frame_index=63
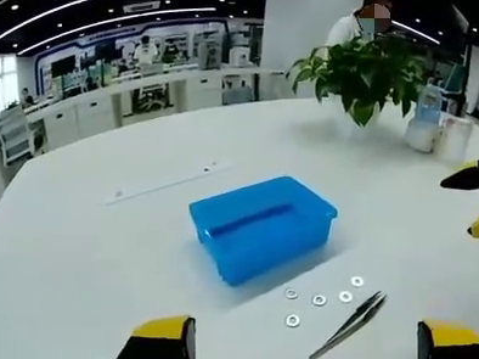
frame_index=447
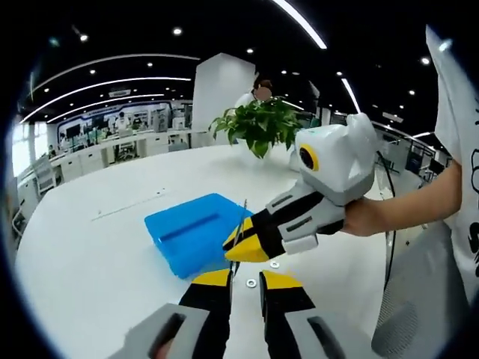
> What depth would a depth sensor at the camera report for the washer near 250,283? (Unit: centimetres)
20.7
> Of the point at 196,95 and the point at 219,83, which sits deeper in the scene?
point at 196,95
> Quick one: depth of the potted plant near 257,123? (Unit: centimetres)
55.4
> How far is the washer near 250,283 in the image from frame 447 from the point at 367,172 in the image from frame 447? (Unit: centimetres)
20.8
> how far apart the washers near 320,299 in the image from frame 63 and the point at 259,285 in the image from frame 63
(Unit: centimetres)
7.4
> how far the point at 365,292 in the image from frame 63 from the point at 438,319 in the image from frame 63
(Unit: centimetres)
10.0
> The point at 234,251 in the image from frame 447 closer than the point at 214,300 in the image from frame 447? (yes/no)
No
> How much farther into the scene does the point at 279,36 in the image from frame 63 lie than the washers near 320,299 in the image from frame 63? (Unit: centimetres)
267.6
